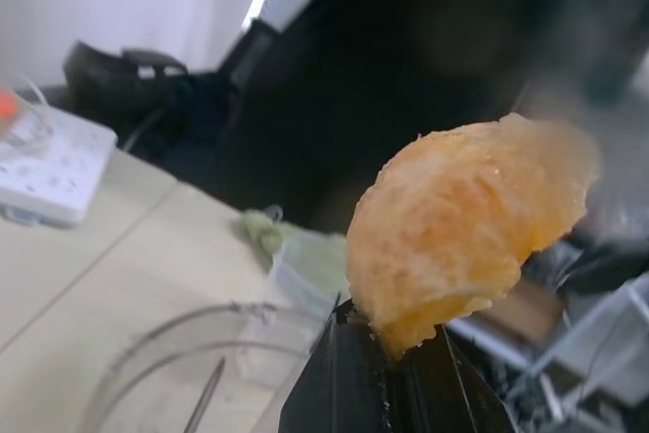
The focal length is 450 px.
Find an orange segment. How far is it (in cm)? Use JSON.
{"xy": [478, 196], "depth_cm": 6.8}
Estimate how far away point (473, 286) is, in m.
0.067
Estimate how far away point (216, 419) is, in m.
0.327
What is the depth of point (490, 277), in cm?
6.7
